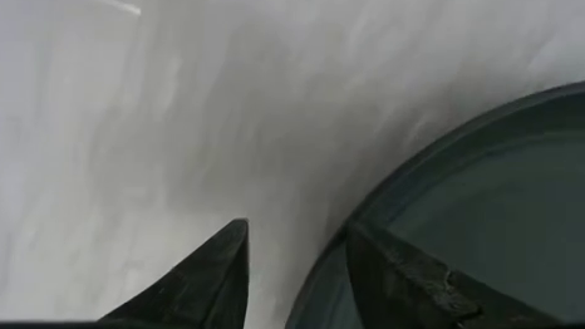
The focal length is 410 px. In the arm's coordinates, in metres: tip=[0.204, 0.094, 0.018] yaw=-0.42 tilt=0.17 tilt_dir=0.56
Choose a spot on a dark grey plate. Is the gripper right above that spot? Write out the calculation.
Dark grey plate: pixel (529, 199)
Spot straight below the gripper: (287, 203)
Gap right in the picture ~ 0.093 m
Gap up in the picture ~ -0.001 m
Picture right, in the arm's axes = (cos(yaw), sin(yaw)) = (cos(-0.42), sin(-0.42)) = (0.913, -0.408)
Picture up, in the arm's axes = (-sin(yaw), cos(yaw)) = (0.408, 0.913)
Move = gap right * picture right + gap up * picture up = 0.093 * (0.913, -0.408) + (-0.001) * (0.408, 0.913) = (0.085, -0.039) m
Target = tip + move = (0.204, 0.094) + (0.085, -0.039) = (0.289, 0.055) m
Distance to move = sqrt(0.085**2 + (-0.039)**2) = 0.094 m
Lined up (within 0.02 m)? 0.094 >= 0.02, so no
